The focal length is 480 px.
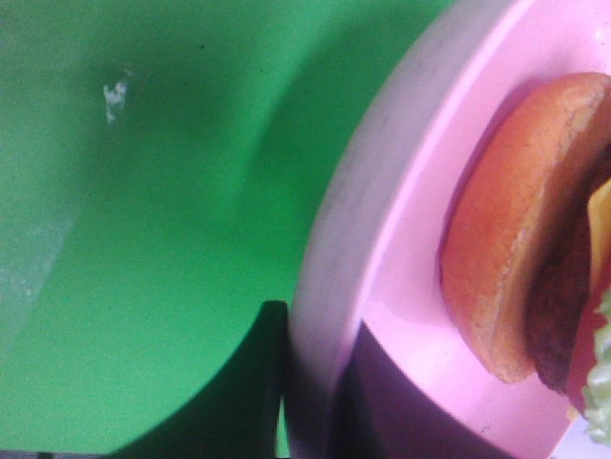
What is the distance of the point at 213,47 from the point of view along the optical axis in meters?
0.155

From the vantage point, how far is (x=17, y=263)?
145mm

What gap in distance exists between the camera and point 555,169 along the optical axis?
131 millimetres

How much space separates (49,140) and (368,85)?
116 mm

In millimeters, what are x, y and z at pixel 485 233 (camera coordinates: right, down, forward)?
(52, 6, 138)

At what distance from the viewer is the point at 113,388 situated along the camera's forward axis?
17.2cm

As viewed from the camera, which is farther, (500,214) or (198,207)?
(198,207)

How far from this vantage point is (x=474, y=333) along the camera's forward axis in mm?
141

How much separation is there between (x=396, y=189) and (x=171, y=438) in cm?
5.1

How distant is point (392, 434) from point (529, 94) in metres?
0.113

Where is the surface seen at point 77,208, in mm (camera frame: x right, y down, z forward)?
(-70, -1, 148)

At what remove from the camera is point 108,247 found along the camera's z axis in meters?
0.157

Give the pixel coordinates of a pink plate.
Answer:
(383,248)

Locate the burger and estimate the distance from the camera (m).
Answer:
(520,230), 0.132 m

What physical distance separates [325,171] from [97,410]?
12.1cm

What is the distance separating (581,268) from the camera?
0.134m

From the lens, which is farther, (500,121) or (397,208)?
(500,121)

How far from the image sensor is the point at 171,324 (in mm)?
177

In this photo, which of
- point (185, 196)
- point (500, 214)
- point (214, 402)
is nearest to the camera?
point (214, 402)
